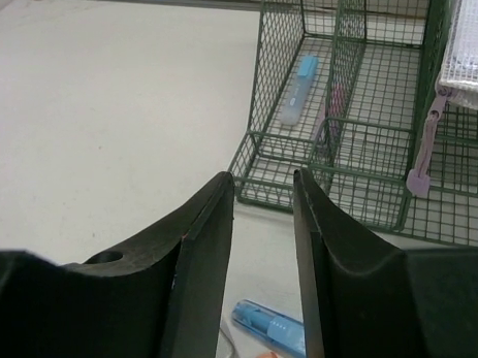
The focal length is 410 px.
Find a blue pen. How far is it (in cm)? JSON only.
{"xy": [274, 328], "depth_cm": 33.7}
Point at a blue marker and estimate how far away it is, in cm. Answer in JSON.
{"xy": [292, 107], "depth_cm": 50.5}
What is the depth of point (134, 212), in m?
0.45
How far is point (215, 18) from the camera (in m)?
0.70
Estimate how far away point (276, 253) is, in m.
0.40
